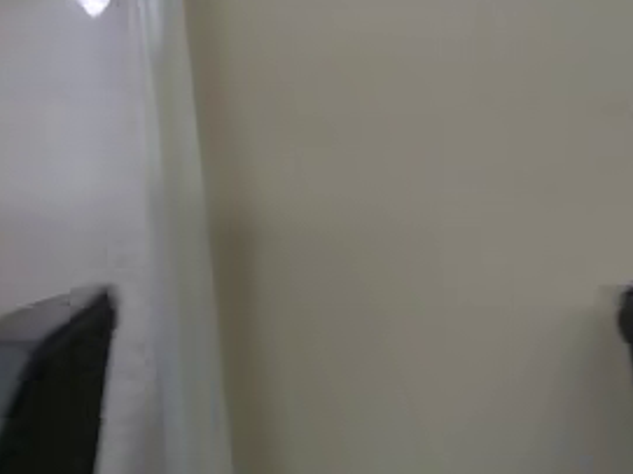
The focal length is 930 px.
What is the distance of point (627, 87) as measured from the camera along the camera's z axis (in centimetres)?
11.9

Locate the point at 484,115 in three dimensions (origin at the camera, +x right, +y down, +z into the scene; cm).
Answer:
(2.2, -1.6, 12.0)

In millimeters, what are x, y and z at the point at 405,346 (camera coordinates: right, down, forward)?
(10, 13, 110)

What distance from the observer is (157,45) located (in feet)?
0.405

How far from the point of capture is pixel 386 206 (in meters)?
0.117

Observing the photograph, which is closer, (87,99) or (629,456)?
(629,456)

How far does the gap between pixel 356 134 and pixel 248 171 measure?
0.049 ft

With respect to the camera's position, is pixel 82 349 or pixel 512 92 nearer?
pixel 82 349

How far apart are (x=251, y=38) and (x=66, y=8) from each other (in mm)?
29

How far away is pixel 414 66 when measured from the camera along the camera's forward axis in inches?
4.91

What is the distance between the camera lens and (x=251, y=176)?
0.396ft

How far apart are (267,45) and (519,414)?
0.060 meters

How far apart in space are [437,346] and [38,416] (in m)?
0.051

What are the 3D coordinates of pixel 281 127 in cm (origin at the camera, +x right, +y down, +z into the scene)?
(-0.5, -1.5, 12.3)

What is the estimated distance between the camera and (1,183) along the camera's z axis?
127mm

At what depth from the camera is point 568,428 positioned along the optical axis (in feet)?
0.338

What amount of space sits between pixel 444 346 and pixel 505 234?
0.052ft

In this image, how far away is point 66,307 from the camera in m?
0.100

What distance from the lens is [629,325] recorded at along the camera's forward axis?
0.102m
